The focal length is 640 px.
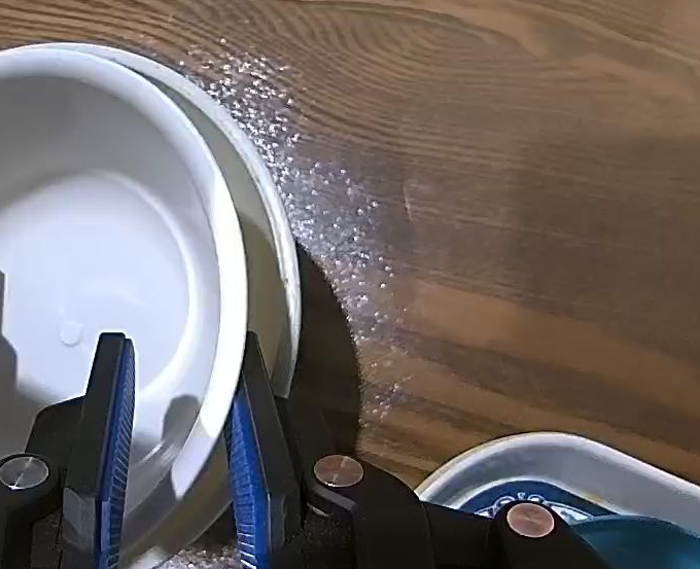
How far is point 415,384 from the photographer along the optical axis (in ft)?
0.60

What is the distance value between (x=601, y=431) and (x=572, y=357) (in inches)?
0.97

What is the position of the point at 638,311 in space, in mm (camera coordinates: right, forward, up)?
(93, 187, -11)

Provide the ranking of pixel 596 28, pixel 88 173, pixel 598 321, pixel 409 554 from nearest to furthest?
pixel 409 554 → pixel 88 173 → pixel 598 321 → pixel 596 28

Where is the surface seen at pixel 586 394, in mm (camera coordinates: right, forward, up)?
(73, 181, -34)

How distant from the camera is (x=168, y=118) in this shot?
116mm

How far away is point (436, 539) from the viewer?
0.08 metres

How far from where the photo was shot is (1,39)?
214 mm

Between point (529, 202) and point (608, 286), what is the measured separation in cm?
3.7

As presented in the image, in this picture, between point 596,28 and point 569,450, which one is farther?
point 596,28

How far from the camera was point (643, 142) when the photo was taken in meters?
0.20

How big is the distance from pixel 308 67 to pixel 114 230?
9.6cm

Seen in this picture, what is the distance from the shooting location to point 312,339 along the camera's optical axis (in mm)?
185

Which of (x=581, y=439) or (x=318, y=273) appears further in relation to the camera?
(x=318, y=273)

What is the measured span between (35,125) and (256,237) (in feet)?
0.20

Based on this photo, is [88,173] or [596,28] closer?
[88,173]

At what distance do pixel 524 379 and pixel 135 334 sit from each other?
111 millimetres

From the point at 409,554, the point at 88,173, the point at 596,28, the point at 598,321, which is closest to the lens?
the point at 409,554

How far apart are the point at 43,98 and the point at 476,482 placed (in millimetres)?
139

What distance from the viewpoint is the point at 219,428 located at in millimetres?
106

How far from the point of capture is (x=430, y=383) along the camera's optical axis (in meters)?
0.18

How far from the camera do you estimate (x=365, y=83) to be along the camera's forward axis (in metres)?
0.21

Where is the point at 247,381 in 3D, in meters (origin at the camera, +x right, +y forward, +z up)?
(-0.017, 0.104, -0.016)
